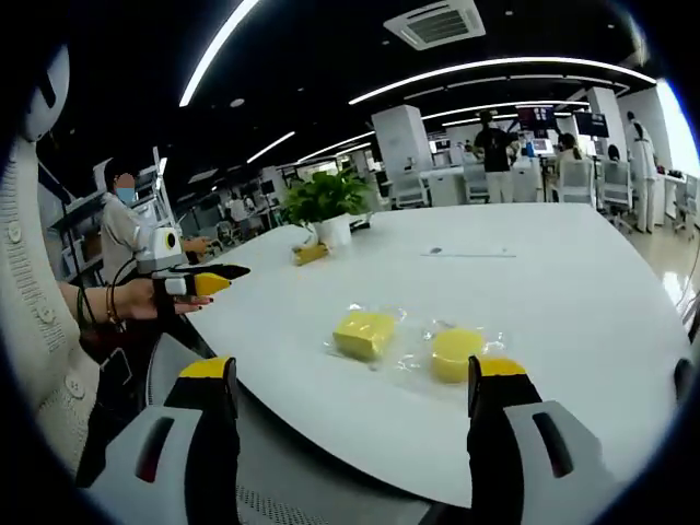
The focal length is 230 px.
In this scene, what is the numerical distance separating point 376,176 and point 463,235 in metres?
5.078

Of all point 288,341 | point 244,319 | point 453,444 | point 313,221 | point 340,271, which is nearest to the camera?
point 453,444

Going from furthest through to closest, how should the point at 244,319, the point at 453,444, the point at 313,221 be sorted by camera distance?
the point at 313,221 → the point at 244,319 → the point at 453,444

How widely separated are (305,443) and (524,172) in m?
3.400

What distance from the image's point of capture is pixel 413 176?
348.7 cm

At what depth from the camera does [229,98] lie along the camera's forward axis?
2527 mm

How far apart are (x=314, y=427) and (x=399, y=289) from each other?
365 mm

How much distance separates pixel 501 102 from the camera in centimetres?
419.4

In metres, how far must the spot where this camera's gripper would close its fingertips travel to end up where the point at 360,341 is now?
0.242

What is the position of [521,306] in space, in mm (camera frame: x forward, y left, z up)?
(339, -317, -90)

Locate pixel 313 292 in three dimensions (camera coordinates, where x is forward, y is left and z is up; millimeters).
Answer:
(646, 108, -97)

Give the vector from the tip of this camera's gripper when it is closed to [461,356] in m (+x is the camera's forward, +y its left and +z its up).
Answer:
(0.130, -0.132, -0.072)

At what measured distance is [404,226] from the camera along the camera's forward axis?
1.005 m

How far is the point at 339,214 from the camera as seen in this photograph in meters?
0.931

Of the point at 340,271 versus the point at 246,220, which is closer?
the point at 340,271

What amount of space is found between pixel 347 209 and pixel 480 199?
2792mm

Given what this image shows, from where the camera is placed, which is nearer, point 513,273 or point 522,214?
point 513,273

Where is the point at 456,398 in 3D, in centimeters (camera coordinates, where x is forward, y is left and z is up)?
(23.6, -13.6, -18.2)

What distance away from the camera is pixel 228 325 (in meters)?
0.584

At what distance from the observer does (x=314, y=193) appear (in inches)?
34.38

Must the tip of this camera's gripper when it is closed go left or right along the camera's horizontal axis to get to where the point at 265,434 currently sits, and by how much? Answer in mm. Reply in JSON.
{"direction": "left", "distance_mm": 141}

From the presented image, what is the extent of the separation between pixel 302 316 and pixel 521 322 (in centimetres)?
47.3

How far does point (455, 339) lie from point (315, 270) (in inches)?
23.06

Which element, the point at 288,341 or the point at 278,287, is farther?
the point at 278,287

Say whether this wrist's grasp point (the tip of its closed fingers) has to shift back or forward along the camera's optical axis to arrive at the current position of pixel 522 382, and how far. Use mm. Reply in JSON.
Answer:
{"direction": "back", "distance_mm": 67}

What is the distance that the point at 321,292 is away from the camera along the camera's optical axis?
2.078 ft

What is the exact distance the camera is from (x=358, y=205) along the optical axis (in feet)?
3.132
